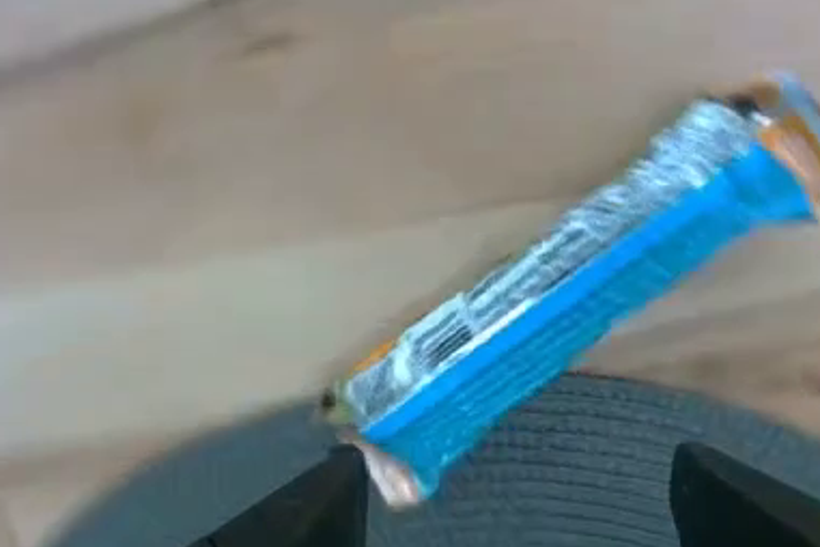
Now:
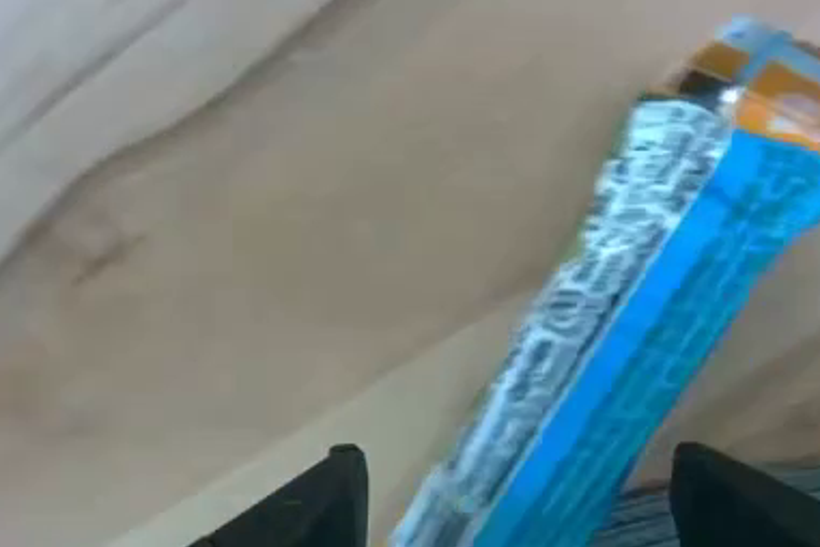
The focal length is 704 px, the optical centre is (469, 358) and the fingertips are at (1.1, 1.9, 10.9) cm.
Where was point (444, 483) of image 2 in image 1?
[461, 307]
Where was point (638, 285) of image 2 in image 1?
[659, 215]
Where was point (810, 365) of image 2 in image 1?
[729, 325]
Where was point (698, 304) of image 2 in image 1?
[693, 241]
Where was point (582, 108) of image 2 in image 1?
[659, 89]
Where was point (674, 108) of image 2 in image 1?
[724, 112]
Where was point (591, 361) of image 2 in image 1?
[606, 254]
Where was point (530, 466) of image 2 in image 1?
[535, 310]
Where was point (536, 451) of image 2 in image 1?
[543, 302]
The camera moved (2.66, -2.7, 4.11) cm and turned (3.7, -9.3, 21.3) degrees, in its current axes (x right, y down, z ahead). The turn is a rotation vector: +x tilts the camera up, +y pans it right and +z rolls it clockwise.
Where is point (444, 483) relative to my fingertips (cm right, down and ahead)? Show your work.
In image 1: (461, 307)
Lens distortion: small
Corrected for the turn = (461, 307) rotated by (-3.7, 9.3, -21.3) degrees = (564, 337)
Parallax in y = 337 - 483 = -146 px
Pixels from centre = 337 - 358 = -21 px
Depth = (focal length * move down - pixels from centre * move ahead) / parallax = (704 * (-2.7) - (-21) * 4.11) / (-146) = (-1900.8 - (-86.31)) / (-146) = -1814.49 / (-146) = 12.4 cm
Right of the camera = (x - centre x) * depth / focal length = (444 - 469) * 12.4 / 704 = -0.4 cm
Down from the camera = (y - centre y) * depth / focal length = (483 - 358) * 12.4 / 704 = 2.2 cm
Offset = (right, down, depth) - fingertips = (-0.4, 2.2, 12.4) - (1.1, 1.9, 10.9) = (-1.5, 0.3, 1.5) cm
Between the fingers? maybe
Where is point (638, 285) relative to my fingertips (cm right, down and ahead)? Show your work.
In image 1: (659, 215)
Lens distortion: small
Corrected for the turn = (659, 215) rotated by (-3.7, 9.3, -21.3) degrees = (721, 172)
Parallax in y = 172 - 285 = -113 px
Pixels from centre = 172 - 358 = -186 px
Depth = (focal length * move down - pixels from centre * move ahead) / parallax = (704 * (-2.7) - (-186) * 4.11) / (-113) = (-1900.8 - (-764.46)) / (-113) = -1136.34 / (-113) = 10.1 cm
Right of the camera = (x - centre x) * depth / focal length = (638 - 469) * 10.1 / 704 = 2.4 cm
Down from the camera = (y - centre y) * depth / focal length = (285 - 358) * 10.1 / 704 = -1.0 cm
Offset = (right, down, depth) - fingertips = (2.4, -1.0, 10.1) - (1.1, 1.9, 10.9) = (1.3, -2.9, -0.8) cm
Between the fingers? no
